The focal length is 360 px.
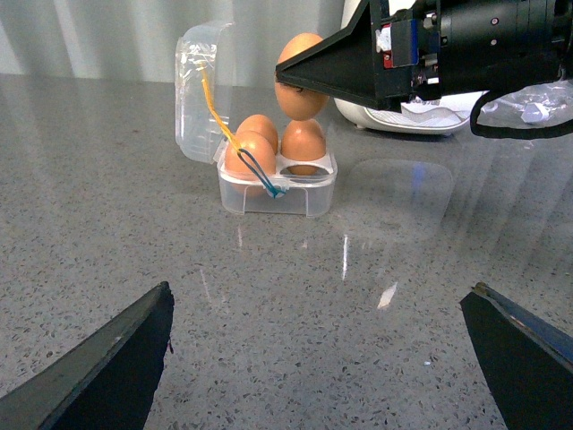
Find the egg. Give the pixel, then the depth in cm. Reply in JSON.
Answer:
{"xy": [301, 103], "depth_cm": 26.9}

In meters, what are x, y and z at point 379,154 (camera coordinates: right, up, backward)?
(0.113, 0.080, -0.435)

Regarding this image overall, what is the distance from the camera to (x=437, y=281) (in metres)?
0.243

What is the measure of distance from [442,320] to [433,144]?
32.3 centimetres

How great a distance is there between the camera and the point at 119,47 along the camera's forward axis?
67.3 centimetres

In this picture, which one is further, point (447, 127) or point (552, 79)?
point (447, 127)

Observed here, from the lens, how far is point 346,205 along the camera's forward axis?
0.324 m

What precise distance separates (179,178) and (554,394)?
33.1 centimetres

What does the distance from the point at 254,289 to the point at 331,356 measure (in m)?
0.066

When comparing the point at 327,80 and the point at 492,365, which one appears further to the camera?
the point at 327,80

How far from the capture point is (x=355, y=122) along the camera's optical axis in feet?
1.642

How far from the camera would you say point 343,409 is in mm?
164

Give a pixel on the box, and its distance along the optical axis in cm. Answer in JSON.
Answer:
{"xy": [279, 184], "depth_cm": 27.9}

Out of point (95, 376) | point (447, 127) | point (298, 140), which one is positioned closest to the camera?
point (95, 376)

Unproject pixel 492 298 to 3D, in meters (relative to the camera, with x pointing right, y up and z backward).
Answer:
(0.053, -0.020, -0.090)

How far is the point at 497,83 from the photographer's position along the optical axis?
19.2cm

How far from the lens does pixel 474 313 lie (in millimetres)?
96

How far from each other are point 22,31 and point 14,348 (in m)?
0.728

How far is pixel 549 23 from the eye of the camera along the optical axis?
170mm
